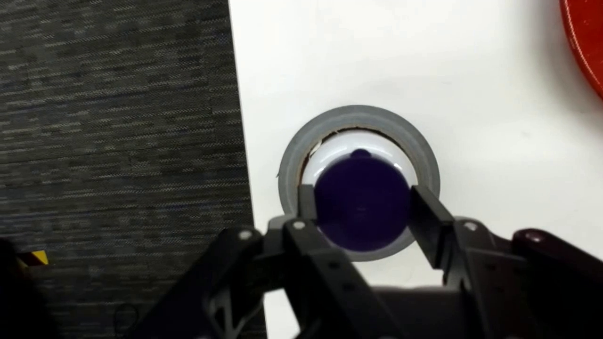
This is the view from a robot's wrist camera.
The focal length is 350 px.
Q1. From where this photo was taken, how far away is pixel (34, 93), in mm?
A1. 1108 millimetres

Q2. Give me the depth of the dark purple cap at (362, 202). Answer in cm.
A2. 16.3 centimetres

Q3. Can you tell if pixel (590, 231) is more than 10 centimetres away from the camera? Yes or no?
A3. yes

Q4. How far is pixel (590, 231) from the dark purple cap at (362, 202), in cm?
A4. 21.0 centimetres

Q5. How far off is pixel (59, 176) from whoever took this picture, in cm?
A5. 114.3 centimetres

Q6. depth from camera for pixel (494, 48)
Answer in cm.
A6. 24.5 centimetres

